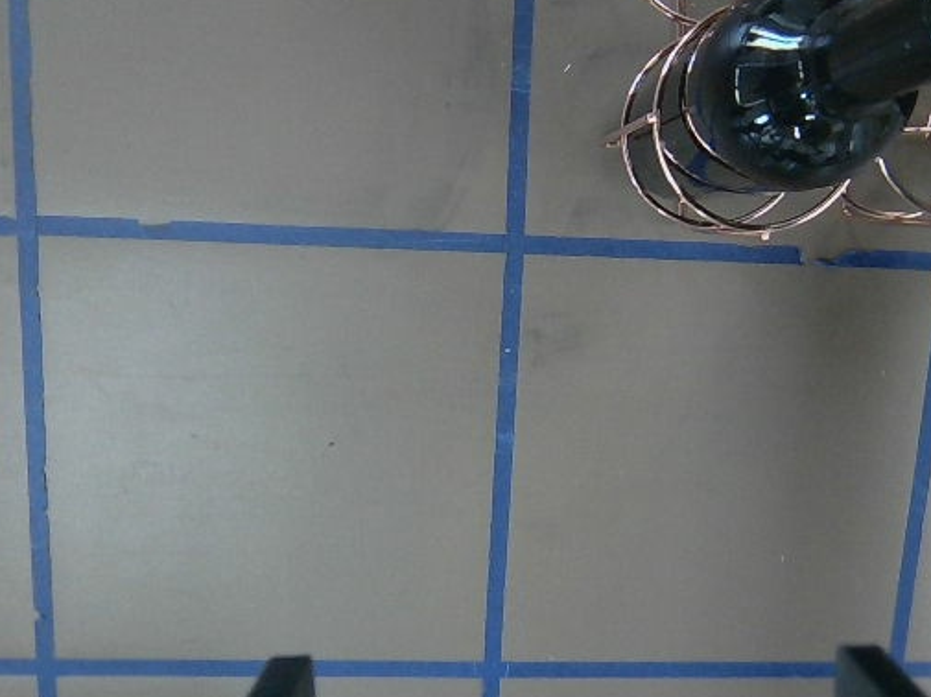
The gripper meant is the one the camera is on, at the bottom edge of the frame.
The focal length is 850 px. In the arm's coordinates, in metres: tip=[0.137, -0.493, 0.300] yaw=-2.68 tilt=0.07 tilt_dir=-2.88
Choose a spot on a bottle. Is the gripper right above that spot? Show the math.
Bottle: at (799, 83)
Spot straight below the gripper: (493, 405)
Error right in the picture ≈ 0.087 m
Error up in the picture ≈ 0.130 m
Picture right, in the arm's axes = (cos(yaw), sin(yaw)) = (cos(-2.68), sin(-2.68)) = (-0.895, -0.445)
Picture up, in the arm's axes = (-sin(yaw), cos(yaw)) = (0.445, -0.895)
Move = error right × picture right + error up × picture up = 0.087 × (-0.895, -0.445) + 0.130 × (0.445, -0.895) = (-0.020, -0.155) m
New position = tip + move = (0.137, -0.493) + (-0.020, -0.155) = (0.117, -0.648) m
Length of the move = √((-0.020)² + (-0.155)²) = 0.156 m
Lined up (within 0.02 m)? 0.156 ≥ 0.02, so no
